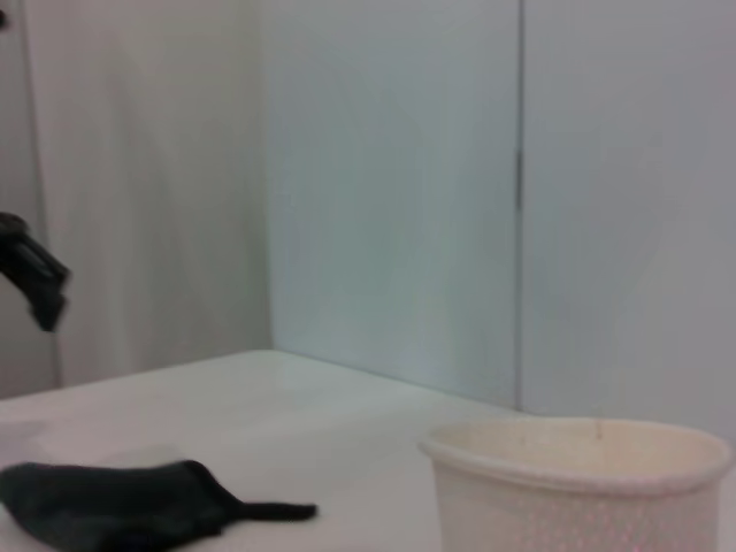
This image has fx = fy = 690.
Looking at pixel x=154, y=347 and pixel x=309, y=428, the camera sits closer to pixel x=309, y=428.
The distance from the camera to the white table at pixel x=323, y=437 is 537mm.
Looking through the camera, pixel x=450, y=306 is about 635mm away.
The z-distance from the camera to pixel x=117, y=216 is 1253mm.
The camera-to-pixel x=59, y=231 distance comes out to 1327mm.
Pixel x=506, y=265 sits 584mm from the camera.
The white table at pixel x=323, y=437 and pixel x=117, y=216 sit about 862mm from each other.
